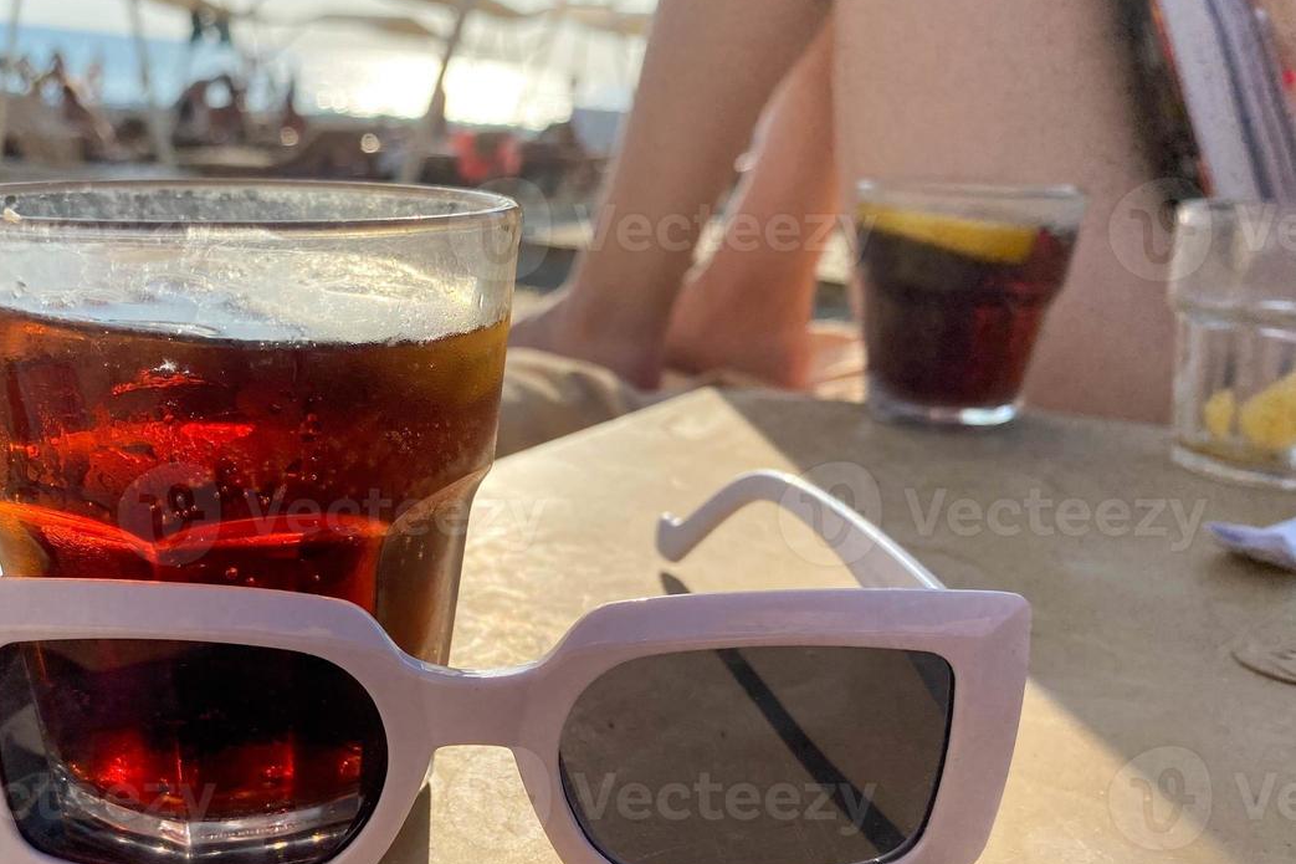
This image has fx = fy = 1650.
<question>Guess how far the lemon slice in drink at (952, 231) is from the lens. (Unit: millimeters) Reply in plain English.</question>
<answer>The z-distance from the camera to the lemon slice in drink at (952, 231) is 486 mm.</answer>
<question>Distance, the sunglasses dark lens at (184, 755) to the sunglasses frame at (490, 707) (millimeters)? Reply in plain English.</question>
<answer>Taking depth into account, the sunglasses dark lens at (184, 755) and the sunglasses frame at (490, 707) are 43 mm apart.</answer>
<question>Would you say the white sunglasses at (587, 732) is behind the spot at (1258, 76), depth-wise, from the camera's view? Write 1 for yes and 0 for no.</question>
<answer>0</answer>
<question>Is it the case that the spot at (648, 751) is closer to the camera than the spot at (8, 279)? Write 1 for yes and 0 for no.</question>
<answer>0</answer>
